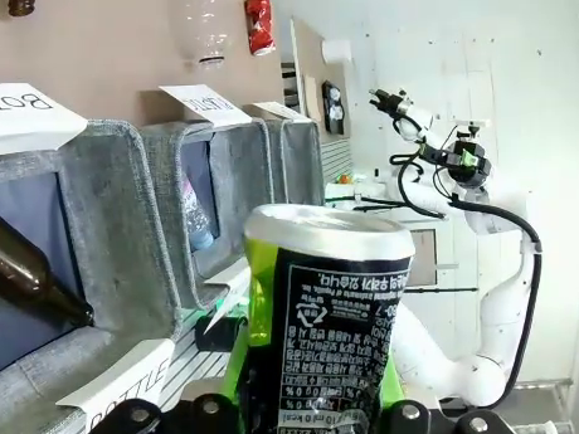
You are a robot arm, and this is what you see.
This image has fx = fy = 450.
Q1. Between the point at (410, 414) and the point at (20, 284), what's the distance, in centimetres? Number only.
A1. 35.7

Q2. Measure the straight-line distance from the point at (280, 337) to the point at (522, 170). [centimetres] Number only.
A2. 299.7

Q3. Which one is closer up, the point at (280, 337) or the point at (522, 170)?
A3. point at (280, 337)

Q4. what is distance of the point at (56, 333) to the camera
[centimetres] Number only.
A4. 39.6

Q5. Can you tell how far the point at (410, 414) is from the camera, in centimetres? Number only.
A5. 10.3

